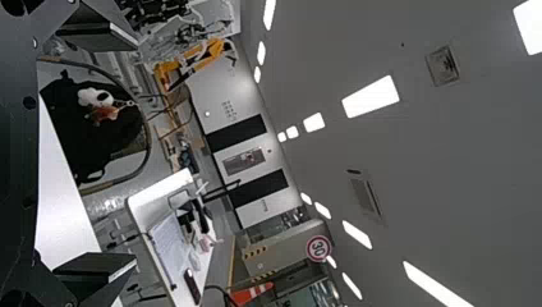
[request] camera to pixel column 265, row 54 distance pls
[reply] About 716.7 centimeters.
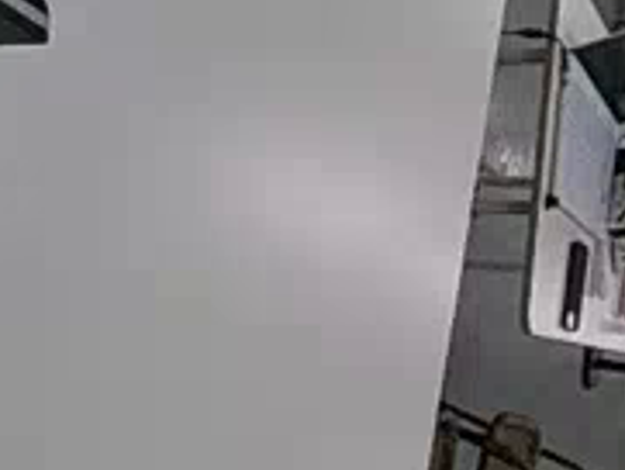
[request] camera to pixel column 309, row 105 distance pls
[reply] About 43.2 centimeters.
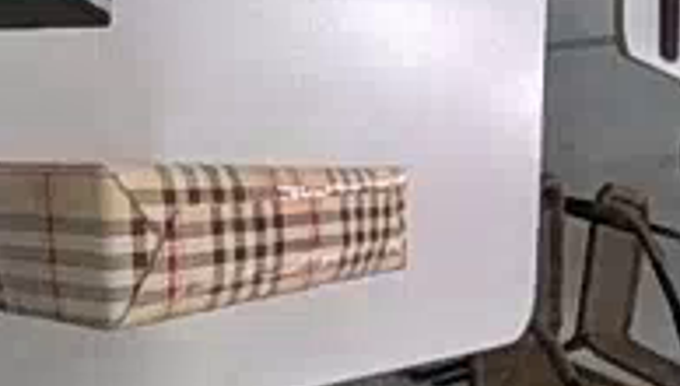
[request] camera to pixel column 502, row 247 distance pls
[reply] About 50.0 centimeters.
